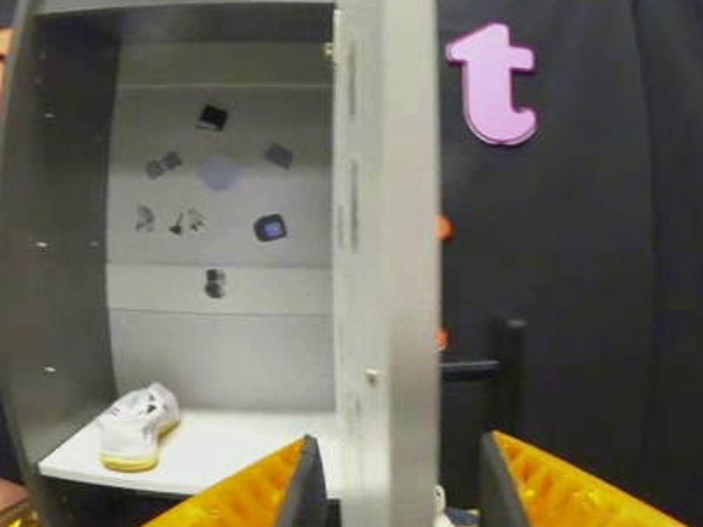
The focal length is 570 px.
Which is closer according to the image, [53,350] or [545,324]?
[53,350]

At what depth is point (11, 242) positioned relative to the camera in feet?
1.571

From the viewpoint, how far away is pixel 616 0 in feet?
3.121

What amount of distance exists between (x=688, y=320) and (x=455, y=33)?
775 millimetres

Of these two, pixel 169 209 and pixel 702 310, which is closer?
pixel 169 209

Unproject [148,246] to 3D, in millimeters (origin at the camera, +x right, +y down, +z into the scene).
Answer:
(-257, -21, 691)

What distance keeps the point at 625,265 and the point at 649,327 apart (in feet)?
0.534

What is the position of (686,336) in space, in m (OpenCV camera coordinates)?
(0.651, 0.182, 0.980)

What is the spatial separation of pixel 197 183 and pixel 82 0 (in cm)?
29.9

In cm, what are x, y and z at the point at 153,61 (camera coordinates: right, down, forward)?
(-26.3, -29.2, 66.7)

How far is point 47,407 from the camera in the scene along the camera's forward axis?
522mm

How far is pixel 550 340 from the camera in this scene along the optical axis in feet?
3.227

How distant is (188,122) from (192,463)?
461mm

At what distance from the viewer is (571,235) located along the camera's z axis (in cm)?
97.7

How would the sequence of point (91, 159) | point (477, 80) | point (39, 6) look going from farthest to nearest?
1. point (477, 80)
2. point (91, 159)
3. point (39, 6)

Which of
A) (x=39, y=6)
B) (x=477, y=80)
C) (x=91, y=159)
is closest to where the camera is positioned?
(x=39, y=6)

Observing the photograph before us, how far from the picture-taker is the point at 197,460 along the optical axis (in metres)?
0.538

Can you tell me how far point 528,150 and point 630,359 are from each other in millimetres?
509

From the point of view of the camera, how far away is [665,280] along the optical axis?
1033 millimetres

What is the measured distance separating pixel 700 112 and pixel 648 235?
302 mm

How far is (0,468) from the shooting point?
2.628 ft

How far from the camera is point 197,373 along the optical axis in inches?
27.80

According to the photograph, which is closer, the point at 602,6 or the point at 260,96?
the point at 260,96
